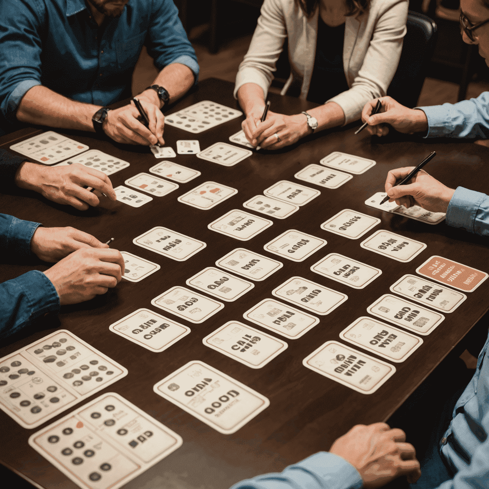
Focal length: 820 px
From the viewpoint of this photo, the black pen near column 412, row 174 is 118.7 cm away.
